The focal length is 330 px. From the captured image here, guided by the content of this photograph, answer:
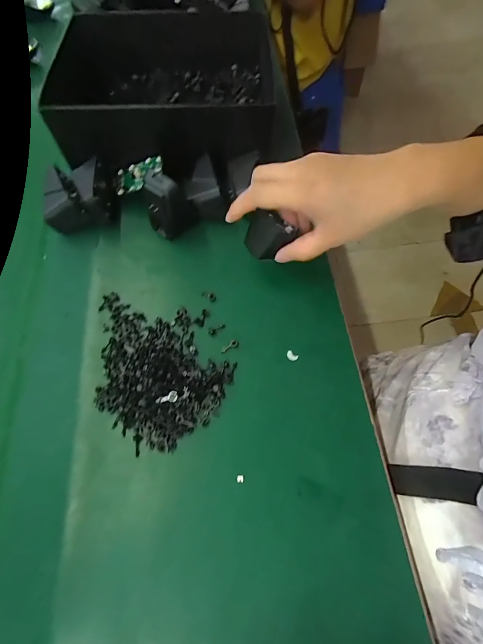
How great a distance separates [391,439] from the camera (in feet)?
0.996

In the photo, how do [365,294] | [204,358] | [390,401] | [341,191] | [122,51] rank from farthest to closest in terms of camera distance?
[365,294], [122,51], [390,401], [204,358], [341,191]

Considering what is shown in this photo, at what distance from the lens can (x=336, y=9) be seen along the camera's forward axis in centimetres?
75.2

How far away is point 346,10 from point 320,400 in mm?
961

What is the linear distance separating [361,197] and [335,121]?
3.469 ft

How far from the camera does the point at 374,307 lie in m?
1.111

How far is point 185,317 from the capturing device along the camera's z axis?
1.037 feet

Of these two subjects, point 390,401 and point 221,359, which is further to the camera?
point 390,401

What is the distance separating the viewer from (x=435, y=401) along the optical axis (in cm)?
29.3

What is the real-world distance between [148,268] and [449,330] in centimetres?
97.2

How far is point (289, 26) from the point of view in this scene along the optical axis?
0.743m

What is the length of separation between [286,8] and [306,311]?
2.528 ft

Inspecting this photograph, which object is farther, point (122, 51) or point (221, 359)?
point (122, 51)

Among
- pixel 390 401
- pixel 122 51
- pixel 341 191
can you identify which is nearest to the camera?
pixel 341 191

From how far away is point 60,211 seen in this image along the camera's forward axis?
1.069 ft

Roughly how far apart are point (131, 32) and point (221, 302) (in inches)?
14.03

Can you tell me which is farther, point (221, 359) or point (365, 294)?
point (365, 294)

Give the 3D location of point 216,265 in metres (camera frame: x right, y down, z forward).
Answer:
(-0.026, -0.058, 0.340)

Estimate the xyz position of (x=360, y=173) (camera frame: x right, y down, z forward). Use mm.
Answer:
(88, -109, 243)

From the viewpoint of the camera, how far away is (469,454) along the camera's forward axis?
25.4 cm

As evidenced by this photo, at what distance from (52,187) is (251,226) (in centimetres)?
20.7

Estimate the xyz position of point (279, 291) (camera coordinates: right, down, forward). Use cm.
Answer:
(3.8, -3.1, 33.2)

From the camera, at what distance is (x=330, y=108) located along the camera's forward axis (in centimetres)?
103.8
